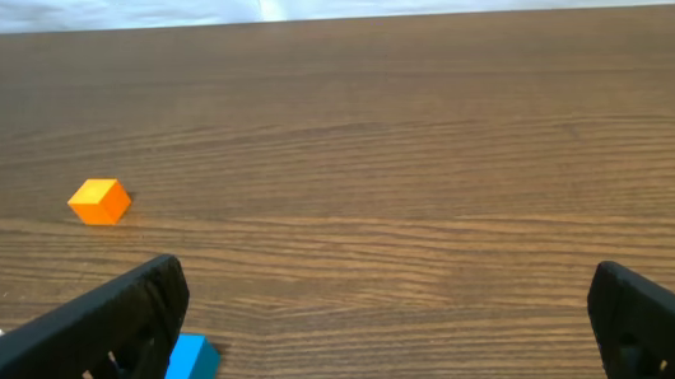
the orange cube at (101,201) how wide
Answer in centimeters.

4 cm

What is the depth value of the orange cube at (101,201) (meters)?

0.32 m

